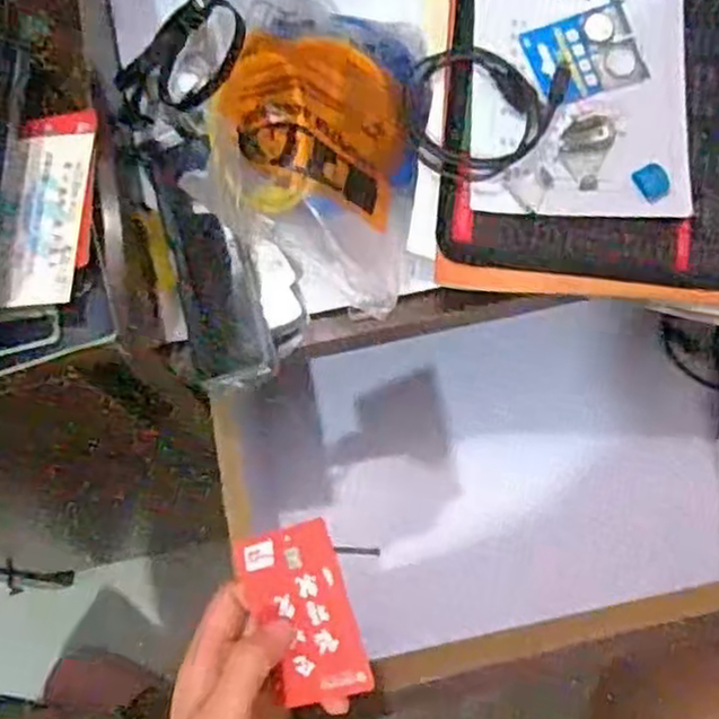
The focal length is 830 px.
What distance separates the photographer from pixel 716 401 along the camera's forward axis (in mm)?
565

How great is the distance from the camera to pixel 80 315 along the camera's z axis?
38.5 centimetres

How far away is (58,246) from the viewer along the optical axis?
37.8 centimetres

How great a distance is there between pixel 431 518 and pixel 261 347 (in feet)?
0.629

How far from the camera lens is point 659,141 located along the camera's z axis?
0.469 metres

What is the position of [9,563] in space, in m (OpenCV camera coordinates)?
(-0.378, 0.224, 0.920)

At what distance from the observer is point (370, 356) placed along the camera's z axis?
0.599 metres

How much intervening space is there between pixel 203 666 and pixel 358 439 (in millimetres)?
230

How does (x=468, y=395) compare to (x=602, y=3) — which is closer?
(x=602, y=3)

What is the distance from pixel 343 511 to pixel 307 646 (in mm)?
177

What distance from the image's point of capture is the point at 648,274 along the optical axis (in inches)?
18.40

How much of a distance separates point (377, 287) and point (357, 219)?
3.8cm

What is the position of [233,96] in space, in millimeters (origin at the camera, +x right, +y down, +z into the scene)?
(-67, -141, 452)

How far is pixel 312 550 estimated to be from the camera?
0.410m

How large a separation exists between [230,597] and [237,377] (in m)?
0.122

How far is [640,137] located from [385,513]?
298 millimetres

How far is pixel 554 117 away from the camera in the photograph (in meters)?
0.474

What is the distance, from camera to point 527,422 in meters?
0.582

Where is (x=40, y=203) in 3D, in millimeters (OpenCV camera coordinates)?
(-145, -71, 388)

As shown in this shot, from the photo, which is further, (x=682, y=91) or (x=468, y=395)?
(x=468, y=395)
